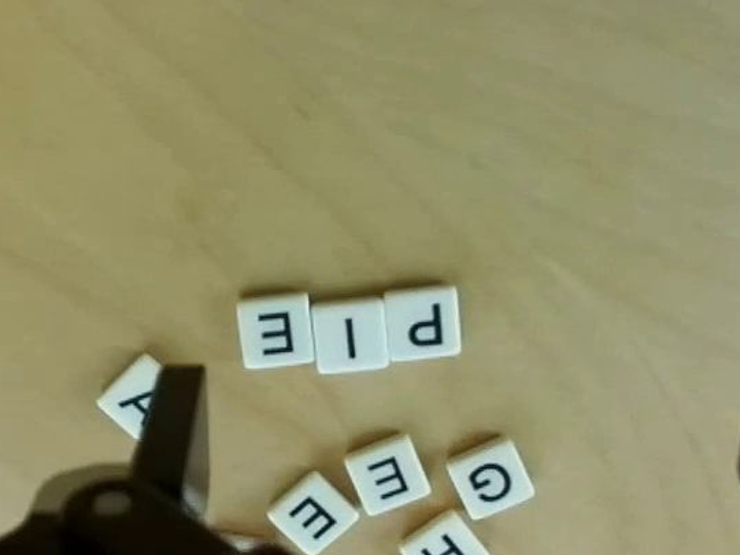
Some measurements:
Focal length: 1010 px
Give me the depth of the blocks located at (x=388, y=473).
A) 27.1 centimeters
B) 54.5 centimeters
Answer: A)
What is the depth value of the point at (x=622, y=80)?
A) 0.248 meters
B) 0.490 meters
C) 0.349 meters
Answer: A)
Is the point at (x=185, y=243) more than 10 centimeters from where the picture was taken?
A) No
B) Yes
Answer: B)
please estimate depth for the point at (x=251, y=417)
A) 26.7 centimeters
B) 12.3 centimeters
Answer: A)
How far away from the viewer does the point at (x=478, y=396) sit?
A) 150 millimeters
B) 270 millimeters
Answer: B)
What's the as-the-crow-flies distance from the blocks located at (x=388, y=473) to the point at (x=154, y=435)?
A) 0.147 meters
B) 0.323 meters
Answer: A)
